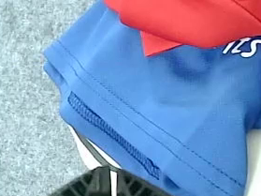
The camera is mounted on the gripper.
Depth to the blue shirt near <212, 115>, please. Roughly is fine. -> About 20 centimeters
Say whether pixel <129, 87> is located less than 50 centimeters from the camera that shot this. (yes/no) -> Yes
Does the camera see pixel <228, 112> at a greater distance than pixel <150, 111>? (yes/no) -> No
